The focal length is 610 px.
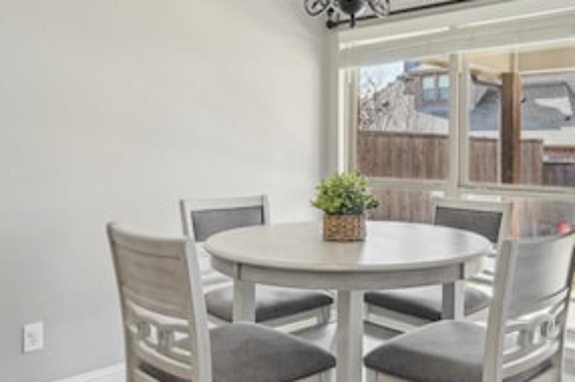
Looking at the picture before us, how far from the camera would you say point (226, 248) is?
1988 mm

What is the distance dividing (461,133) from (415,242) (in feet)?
4.69

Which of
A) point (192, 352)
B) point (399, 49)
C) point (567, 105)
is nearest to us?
point (192, 352)

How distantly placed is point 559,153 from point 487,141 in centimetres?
44

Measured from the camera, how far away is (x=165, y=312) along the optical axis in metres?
1.66

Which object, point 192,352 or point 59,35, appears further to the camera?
point 59,35

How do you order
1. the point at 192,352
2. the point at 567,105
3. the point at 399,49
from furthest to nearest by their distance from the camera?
1. the point at 399,49
2. the point at 567,105
3. the point at 192,352

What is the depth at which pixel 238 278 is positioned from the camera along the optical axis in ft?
6.14

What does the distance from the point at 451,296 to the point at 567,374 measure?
1.01 metres

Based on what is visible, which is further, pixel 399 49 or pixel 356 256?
pixel 399 49

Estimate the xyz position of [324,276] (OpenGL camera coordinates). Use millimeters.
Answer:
(113, -237, -1720)

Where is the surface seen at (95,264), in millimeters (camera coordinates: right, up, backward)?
(-892, -343, -3096)

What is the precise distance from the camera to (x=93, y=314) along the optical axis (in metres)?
3.11

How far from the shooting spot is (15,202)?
2834mm

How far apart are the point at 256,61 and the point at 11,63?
1306 millimetres

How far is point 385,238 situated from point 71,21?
1.79m

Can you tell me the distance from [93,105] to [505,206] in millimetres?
1965

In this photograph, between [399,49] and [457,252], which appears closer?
[457,252]

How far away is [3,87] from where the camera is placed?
9.08 feet

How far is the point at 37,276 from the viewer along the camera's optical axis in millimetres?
2925

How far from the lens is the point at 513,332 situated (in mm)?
1603

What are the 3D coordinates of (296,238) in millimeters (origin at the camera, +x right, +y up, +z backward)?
(44, -165, -2194)

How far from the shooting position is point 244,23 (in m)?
3.52
